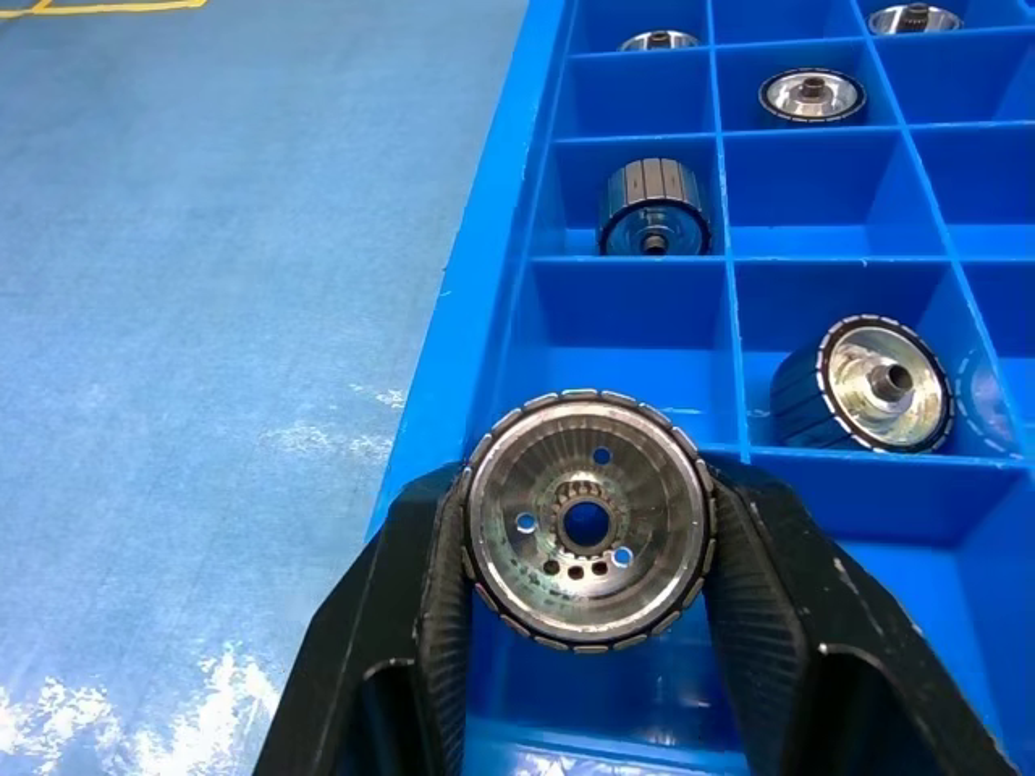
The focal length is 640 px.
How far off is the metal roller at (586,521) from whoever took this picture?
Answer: About 9.8cm
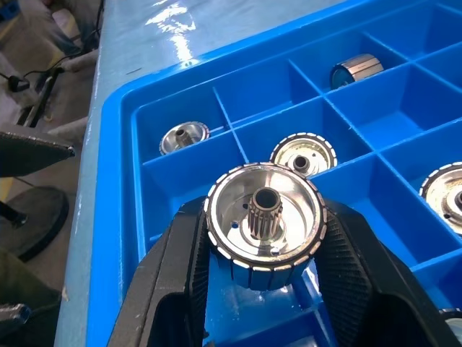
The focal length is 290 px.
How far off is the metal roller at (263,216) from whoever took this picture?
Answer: About 7.9cm
